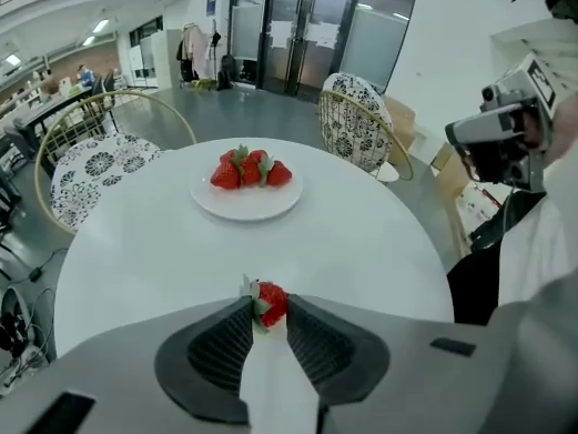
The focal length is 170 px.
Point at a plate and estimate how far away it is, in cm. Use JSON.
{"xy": [247, 203], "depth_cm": 19.4}
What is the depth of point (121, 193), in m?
0.193
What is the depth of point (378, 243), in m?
0.186
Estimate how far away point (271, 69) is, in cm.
283.7
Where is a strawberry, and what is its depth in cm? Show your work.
Position in the image: (225, 178)
Endpoints: (216, 169), (239, 184)
Apparent size = √((239 - 216)² + (184 - 169)²) = 27 px
True size ≈ 3.4 cm
Depth = focal length · true size / apparent size = 170 · 3.4 / 27 = 21.4 cm
